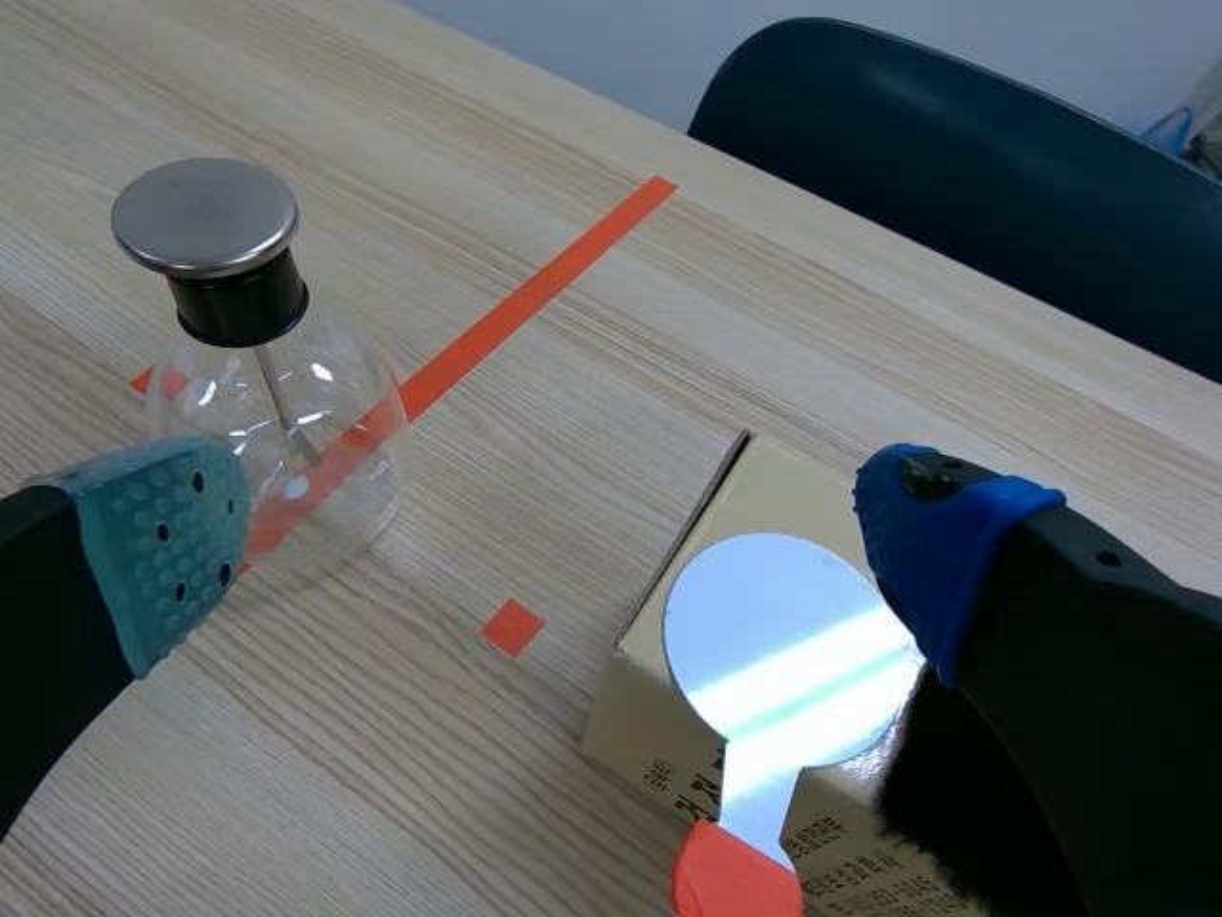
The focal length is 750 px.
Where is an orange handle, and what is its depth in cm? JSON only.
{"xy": [736, 883], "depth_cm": 16.5}
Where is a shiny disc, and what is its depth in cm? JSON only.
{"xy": [793, 640], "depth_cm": 20.9}
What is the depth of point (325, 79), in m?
0.56
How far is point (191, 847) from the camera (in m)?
0.25
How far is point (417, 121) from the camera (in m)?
0.54
